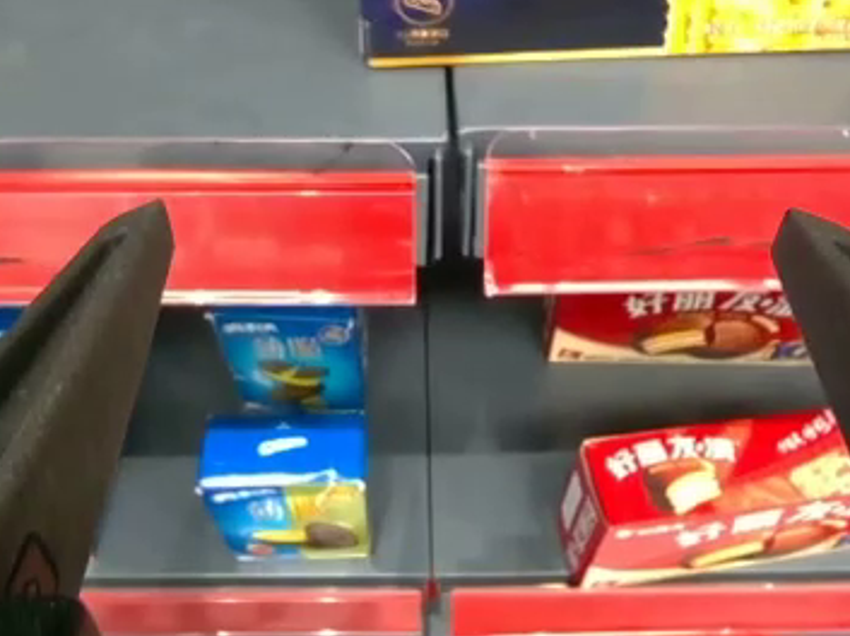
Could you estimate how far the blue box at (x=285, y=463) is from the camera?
453 millimeters

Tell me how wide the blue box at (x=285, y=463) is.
96 millimeters

